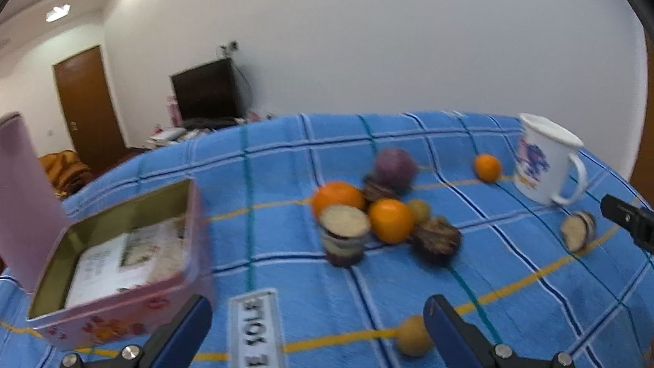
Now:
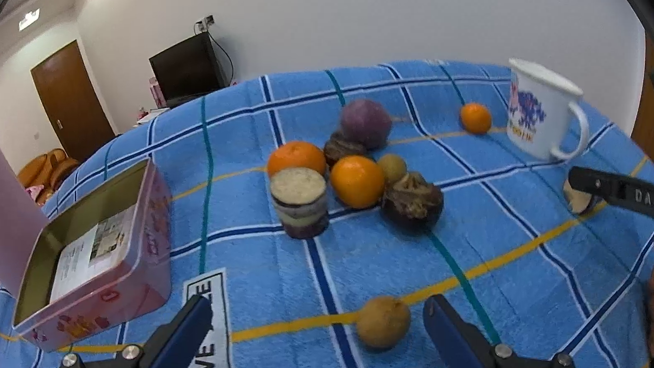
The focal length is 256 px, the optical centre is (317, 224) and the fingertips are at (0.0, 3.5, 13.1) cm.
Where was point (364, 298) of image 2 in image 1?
[400, 318]
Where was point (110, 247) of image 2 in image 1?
[142, 257]
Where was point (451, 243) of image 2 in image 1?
[467, 275]
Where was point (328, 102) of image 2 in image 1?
[361, 146]
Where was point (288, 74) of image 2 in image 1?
[325, 116]
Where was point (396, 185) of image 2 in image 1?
[424, 226]
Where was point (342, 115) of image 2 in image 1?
[377, 161]
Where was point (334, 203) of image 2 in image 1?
[369, 238]
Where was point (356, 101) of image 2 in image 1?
[389, 149]
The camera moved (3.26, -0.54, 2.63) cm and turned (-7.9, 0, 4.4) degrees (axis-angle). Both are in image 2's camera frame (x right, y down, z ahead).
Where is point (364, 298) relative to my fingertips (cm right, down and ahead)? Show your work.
Match in image 1: (400, 318)
Lens distortion: too large to triangulate
Depth ≈ 13.7 cm
Right of the camera ≈ 2.6 cm
Down from the camera ≈ 4.1 cm
Offset = (right, down, depth) - fingertips = (2.6, 4.1, 13.7) - (0.0, 3.5, 13.1) = (2.6, 0.6, 0.6) cm
Would the fingertips close on that exact spot? maybe
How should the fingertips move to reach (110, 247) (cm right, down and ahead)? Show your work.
Match in image 1: (142, 257)
Lens distortion: too large to triangulate
Depth ≈ 20.0 cm
Right of the camera ≈ -21.6 cm
Down from the camera ≈ 2.4 cm
Offset = (right, down, depth) - fingertips = (-21.6, 2.4, 20.0) - (0.0, 3.5, 13.1) = (-21.6, -1.1, 6.9) cm
Would the fingertips close on that exact spot? no
